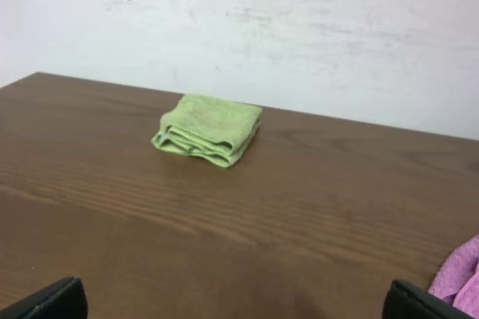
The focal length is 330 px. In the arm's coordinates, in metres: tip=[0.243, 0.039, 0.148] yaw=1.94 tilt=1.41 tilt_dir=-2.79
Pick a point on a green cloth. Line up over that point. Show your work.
Green cloth: at (211, 124)
Spot straight below the gripper: below the image
Error right in the image ~ -0.020 m
Error up in the image ~ 0.372 m
Image right, in the arm's axes = (cos(yaw), sin(yaw)) = (cos(1.94), sin(1.94)) = (-0.361, 0.933)
Image up, in the arm's axes = (-sin(yaw), cos(yaw)) = (-0.933, -0.361)
Move = error right * image right + error up * image up = -0.020 * (-0.361, 0.933) + 0.372 * (-0.933, -0.361) = (-0.340, -0.153) m
New position = tip + move = (0.243, 0.039) + (-0.340, -0.153) = (-0.097, -0.114) m
Distance to move = sqrt((-0.340)**2 + (-0.153)**2) = 0.373 m
Lined up to begin with (within 0.02 m)? 0.373 >= 0.02, so no
